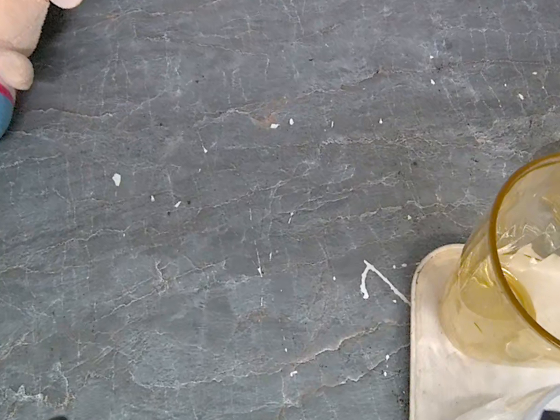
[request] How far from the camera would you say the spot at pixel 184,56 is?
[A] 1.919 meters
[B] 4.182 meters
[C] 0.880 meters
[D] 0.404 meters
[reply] [D]
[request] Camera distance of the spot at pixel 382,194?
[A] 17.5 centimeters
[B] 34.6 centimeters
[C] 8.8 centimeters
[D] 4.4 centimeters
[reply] [B]
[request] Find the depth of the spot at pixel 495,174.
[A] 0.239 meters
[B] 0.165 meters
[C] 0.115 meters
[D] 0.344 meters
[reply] [D]
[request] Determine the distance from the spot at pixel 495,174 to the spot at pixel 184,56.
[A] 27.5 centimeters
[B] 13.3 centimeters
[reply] [A]
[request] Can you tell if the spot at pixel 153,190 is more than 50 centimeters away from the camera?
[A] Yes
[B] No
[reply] [B]
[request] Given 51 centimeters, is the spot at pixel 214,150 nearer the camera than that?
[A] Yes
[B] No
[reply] [A]
